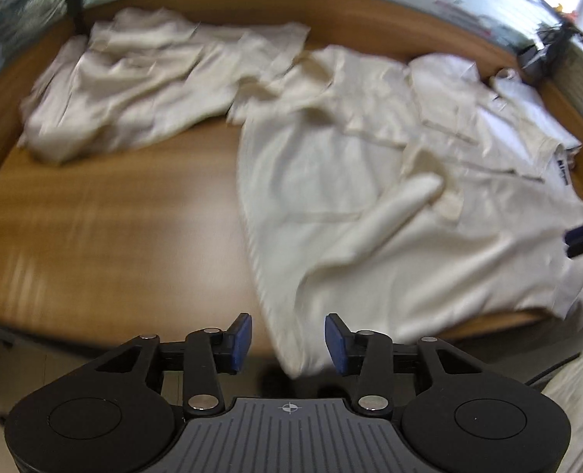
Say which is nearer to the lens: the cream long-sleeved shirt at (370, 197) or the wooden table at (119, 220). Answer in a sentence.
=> Of the cream long-sleeved shirt at (370, 197) and the wooden table at (119, 220), the lower depth value goes to the wooden table.
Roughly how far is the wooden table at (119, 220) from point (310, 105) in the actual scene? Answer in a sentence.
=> The straight-line distance between the wooden table at (119, 220) and point (310, 105) is 25.9 cm.
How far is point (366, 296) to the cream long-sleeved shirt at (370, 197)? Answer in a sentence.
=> The segment joining point (366, 296) and the cream long-sleeved shirt at (370, 197) has a length of 10.9 cm.
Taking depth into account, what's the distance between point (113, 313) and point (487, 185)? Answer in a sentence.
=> distance from point (113, 313) to point (487, 185) is roughly 46.2 cm
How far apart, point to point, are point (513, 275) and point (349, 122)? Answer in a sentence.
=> The 3D distance between point (513, 275) and point (349, 122) comes to 28.0 cm.
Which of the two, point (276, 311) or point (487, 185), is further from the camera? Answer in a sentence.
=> Between point (276, 311) and point (487, 185), the greater distance from the camera belongs to point (487, 185).
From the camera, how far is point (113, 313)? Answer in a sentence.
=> Looking through the camera, point (113, 313) is about 20.9 cm away.
